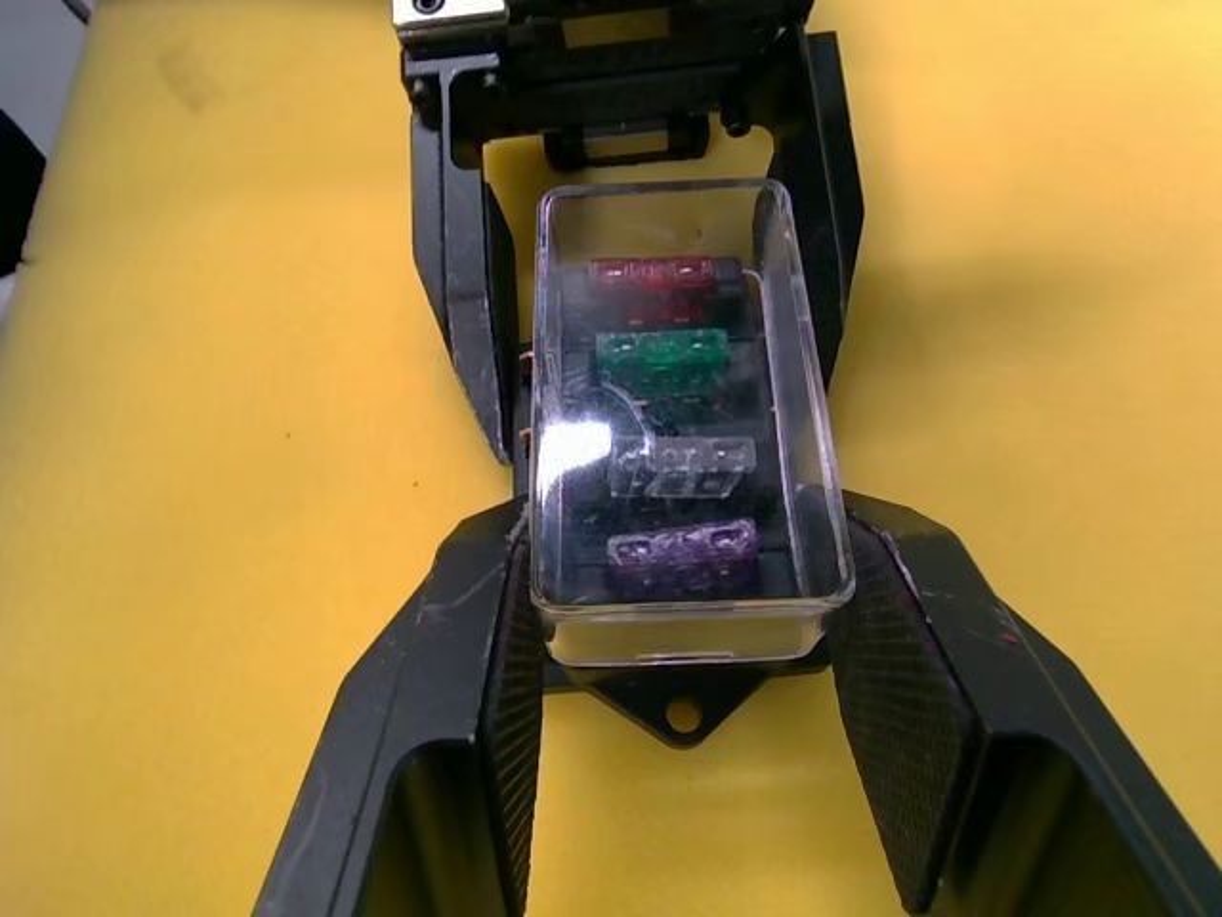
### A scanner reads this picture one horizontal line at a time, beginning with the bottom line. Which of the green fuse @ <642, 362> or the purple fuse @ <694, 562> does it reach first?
The purple fuse.

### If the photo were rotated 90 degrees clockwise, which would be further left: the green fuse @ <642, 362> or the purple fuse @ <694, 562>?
The purple fuse.

